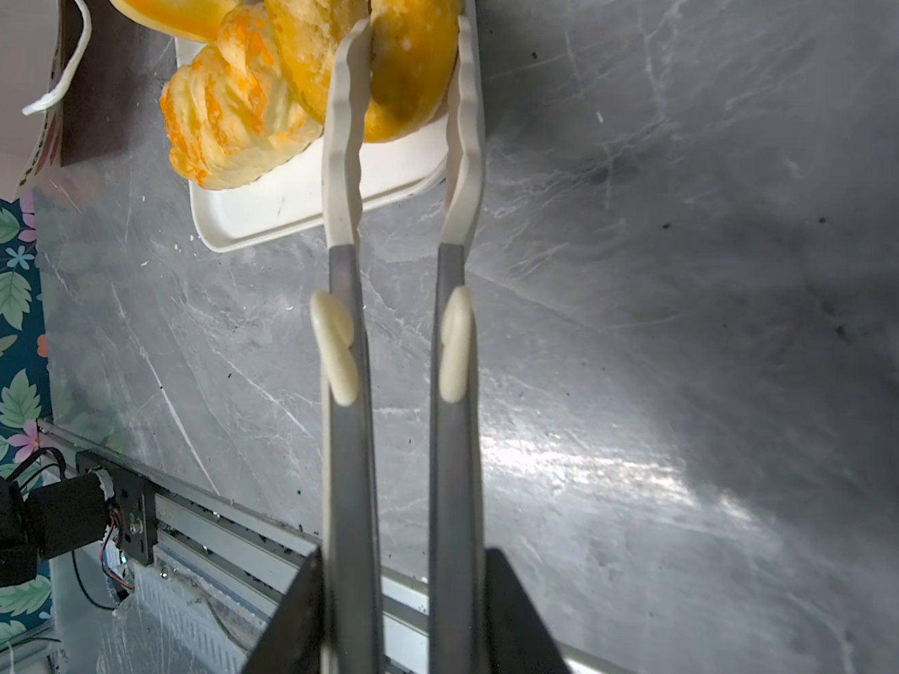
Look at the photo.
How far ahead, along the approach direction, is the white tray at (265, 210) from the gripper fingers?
208 mm
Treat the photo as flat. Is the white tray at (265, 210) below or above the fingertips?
above
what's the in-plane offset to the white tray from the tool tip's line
left by 78 mm and up by 15 mm
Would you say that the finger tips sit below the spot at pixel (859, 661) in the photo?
no
